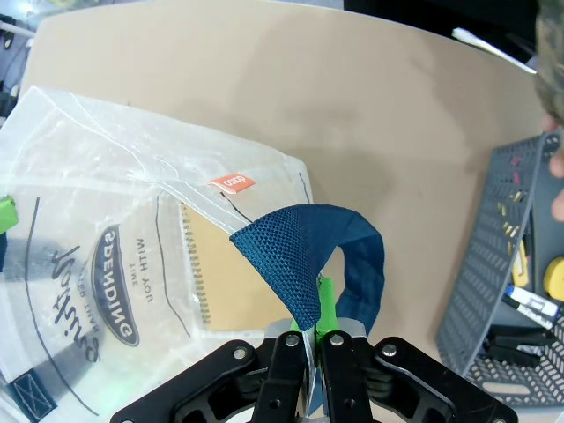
Which sits in front relative to the camera, the navy strap handle seen at (300, 256) or pixel (461, 384)?
=> pixel (461, 384)
I need to know: is pixel (506, 110) over 25 cm from the camera? Reply YES or NO.
=> YES.
how far between the navy strap handle seen at (300, 256) and pixel (416, 324)
In centimetres, please. Leave out the unit.
=> 33.3
